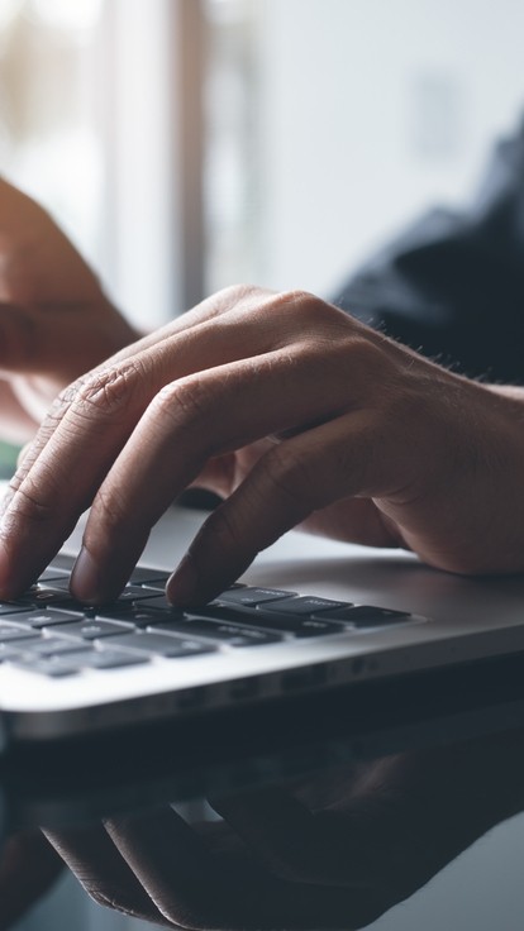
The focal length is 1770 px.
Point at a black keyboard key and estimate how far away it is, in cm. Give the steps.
Pixel: (267, 620)
Opposite edges: (189, 610), (343, 631)
Apparent span = √((343 - 189)² + (631 - 610)²) = 155 px
Real span ≈ 3.6 cm
Distance = focal length · real span / apparent span = 1770 · 3.6 / 155 = 41.1 cm
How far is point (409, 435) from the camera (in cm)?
44.8
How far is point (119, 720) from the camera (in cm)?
35.1
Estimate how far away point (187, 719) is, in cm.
36.4
